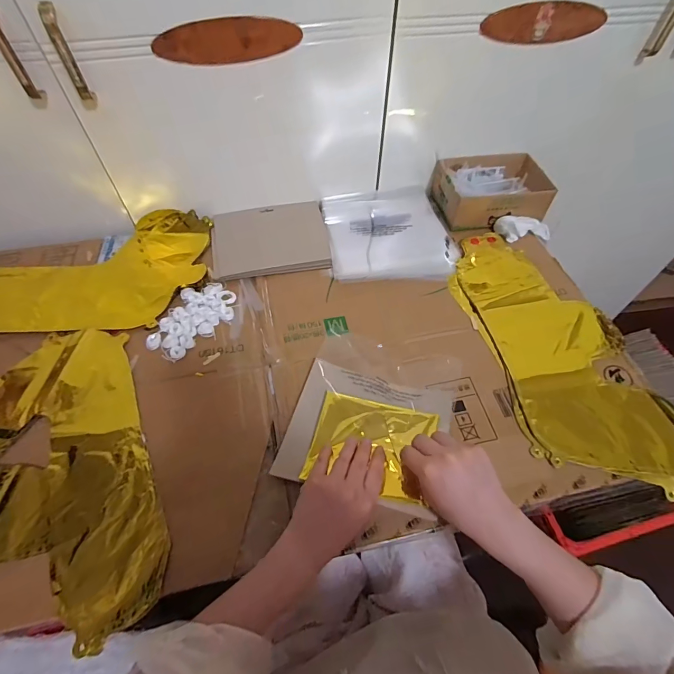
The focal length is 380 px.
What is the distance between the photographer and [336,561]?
0.538 metres

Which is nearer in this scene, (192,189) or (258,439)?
(258,439)

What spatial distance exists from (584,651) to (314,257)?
1.902 ft

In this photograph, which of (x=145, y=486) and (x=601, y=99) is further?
(x=601, y=99)

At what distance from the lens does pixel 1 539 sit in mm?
409

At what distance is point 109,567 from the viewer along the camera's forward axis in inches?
15.63

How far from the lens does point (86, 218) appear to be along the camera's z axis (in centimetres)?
70.5

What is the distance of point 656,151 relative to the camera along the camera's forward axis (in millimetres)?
985

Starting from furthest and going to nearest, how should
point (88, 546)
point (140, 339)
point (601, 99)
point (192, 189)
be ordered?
point (601, 99)
point (192, 189)
point (140, 339)
point (88, 546)

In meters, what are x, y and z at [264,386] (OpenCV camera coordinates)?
(-0.098, 0.067, 0.520)

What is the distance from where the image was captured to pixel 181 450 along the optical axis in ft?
1.527

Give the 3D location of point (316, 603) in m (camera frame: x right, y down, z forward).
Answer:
(-0.026, 0.345, 0.494)

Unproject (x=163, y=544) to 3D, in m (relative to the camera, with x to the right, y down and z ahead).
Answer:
(-0.187, 0.223, 0.411)

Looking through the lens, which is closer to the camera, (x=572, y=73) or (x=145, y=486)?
(x=145, y=486)

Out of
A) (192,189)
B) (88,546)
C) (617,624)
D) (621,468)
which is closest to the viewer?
(617,624)

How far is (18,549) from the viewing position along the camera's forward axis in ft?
1.327

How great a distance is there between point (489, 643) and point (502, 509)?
0.626 ft

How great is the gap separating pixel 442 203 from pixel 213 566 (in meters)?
0.689

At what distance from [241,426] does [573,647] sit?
0.397 m

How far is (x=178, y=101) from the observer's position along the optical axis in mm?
573

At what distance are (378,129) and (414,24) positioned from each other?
0.151 meters

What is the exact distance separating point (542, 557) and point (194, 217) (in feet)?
2.310

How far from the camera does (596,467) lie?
0.469m
